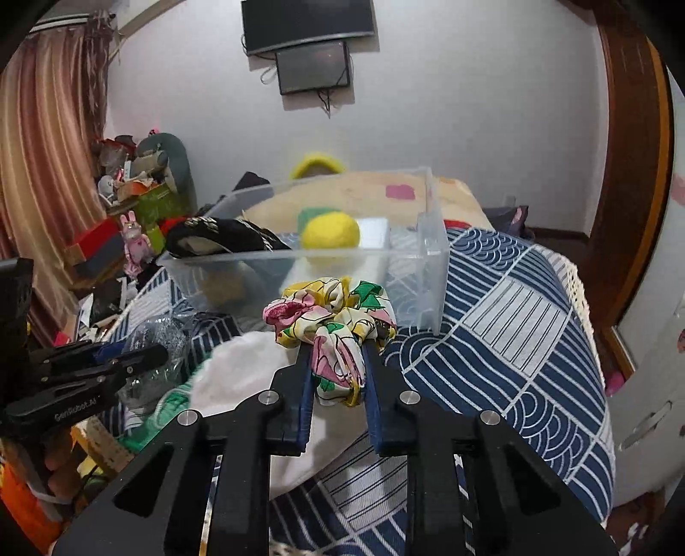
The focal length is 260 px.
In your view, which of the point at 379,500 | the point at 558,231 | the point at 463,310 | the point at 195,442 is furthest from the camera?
the point at 558,231

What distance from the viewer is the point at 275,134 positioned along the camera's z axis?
1.381 metres

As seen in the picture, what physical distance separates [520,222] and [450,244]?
1390 millimetres

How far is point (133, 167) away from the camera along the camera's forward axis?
1.290m

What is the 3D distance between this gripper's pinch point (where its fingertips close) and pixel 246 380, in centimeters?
6.0

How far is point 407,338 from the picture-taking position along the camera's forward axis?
0.188 m

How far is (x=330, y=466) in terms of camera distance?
0.127m

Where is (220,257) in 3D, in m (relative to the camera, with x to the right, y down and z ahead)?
(-0.088, -0.020, 0.189)

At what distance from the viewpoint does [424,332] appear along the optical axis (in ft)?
0.623

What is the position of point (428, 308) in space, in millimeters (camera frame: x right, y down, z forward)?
(64, 16, 174)

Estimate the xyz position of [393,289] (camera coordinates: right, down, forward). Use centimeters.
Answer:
(3.8, 0.4, 17.0)

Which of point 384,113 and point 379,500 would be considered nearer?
point 379,500

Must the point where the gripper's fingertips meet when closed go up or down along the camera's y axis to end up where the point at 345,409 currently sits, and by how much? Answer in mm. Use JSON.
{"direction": "down", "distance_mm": 35}

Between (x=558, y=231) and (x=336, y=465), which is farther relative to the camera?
(x=558, y=231)

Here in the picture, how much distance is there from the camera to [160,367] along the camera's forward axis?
0.163 m

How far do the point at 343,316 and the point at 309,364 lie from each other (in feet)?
0.109

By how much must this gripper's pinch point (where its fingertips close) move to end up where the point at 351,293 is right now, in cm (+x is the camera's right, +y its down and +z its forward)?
(0.8, -3.1, 1.3)

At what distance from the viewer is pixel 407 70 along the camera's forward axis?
3.477ft

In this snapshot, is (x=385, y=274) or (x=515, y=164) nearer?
(x=385, y=274)

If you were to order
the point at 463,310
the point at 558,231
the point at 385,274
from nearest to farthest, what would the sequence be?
the point at 385,274
the point at 463,310
the point at 558,231

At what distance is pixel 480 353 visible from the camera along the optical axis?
0.537ft

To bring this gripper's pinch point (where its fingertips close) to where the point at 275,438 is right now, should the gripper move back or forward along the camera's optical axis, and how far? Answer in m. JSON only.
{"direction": "back", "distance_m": 0.065}

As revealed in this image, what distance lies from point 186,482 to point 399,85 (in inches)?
63.88

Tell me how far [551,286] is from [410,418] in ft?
0.703

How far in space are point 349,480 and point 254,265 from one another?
0.156m

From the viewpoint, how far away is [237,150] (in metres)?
1.452

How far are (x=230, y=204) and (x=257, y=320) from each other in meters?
0.175
